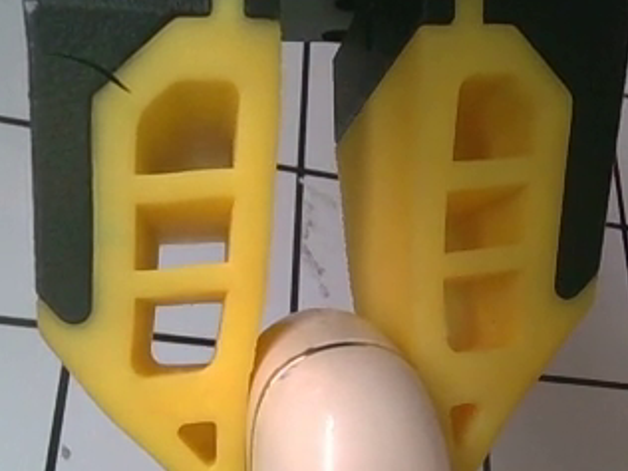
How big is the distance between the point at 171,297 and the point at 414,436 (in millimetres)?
32

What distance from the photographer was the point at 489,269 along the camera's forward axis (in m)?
0.096

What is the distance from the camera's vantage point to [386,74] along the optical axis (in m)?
0.101

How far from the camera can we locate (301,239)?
402 mm

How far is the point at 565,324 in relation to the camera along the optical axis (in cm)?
9.9

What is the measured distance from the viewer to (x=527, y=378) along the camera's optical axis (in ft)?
0.328

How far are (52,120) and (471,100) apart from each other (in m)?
0.049

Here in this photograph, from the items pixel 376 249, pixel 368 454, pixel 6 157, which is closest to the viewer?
pixel 368 454

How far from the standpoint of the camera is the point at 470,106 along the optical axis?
3.89 inches

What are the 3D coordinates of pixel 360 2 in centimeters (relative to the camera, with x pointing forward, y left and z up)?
(12.1, -0.7, 3.5)

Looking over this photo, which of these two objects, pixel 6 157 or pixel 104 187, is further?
pixel 6 157

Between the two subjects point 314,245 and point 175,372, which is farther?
point 314,245

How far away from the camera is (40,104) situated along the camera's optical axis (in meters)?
0.081

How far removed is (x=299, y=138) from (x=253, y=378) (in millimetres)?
342

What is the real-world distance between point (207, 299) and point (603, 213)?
5.0cm

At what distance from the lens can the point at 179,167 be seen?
0.097 metres

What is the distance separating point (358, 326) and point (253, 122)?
2.7cm

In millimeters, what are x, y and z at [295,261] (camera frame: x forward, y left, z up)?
(396, 9, -13)

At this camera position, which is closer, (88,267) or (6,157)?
(88,267)

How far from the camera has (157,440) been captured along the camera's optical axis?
0.093m

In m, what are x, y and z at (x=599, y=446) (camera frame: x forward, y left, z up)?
(0.396, -0.149, -0.110)

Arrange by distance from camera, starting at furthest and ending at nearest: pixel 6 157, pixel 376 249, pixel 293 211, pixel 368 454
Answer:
1. pixel 293 211
2. pixel 6 157
3. pixel 376 249
4. pixel 368 454
